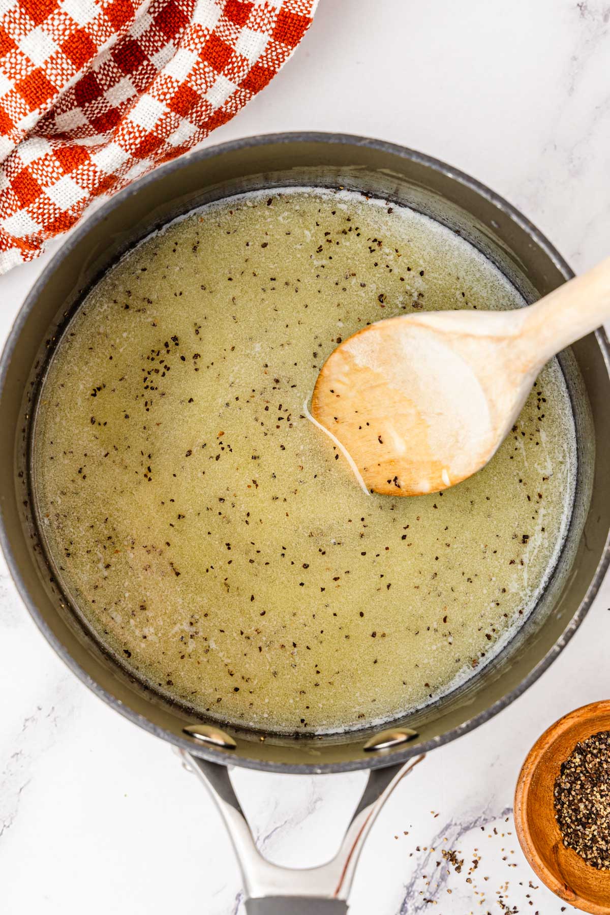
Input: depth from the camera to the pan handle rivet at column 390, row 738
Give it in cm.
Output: Approximately 36.3 centimeters
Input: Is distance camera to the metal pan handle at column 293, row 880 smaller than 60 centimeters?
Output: Yes
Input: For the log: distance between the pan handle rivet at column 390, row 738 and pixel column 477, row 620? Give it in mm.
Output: Approximately 52 millimeters
